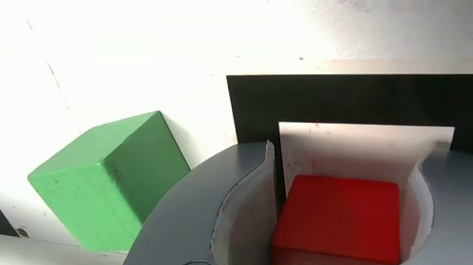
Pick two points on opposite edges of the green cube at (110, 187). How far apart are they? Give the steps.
Real span ≈ 5.6 cm
Edge pixels: (63, 224), (174, 138)
Span in pixels = √((174 - 63)² + (224 - 138)²) = 140 px
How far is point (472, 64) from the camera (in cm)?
11.0
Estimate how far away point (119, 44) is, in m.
0.137
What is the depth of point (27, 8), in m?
0.139
